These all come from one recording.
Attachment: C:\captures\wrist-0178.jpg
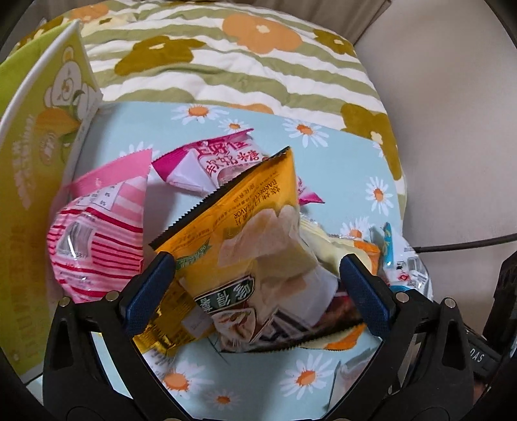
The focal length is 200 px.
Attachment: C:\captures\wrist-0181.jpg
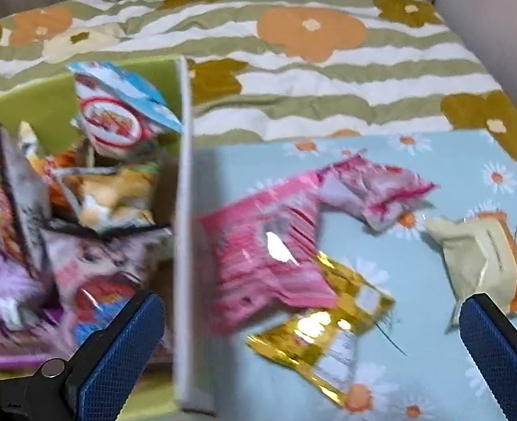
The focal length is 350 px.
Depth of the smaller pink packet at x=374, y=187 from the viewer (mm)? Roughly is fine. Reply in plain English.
The z-distance from the camera to the smaller pink packet at x=374, y=187 is 323 millimeters.
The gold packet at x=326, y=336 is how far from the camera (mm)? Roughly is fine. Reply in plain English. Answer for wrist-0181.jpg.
Looking through the camera, the gold packet at x=326, y=336 is about 255 millimeters away.
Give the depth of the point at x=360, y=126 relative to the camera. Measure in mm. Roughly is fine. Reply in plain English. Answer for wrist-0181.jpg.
The point at x=360, y=126 has a depth from the camera of 692 millimeters.
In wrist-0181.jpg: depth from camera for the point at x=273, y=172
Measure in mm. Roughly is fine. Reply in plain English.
The estimated depth of the point at x=273, y=172 from the camera is 400 millimeters.
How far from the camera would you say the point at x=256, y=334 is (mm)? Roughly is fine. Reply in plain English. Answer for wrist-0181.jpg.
The z-distance from the camera to the point at x=256, y=334 is 281 millimeters.
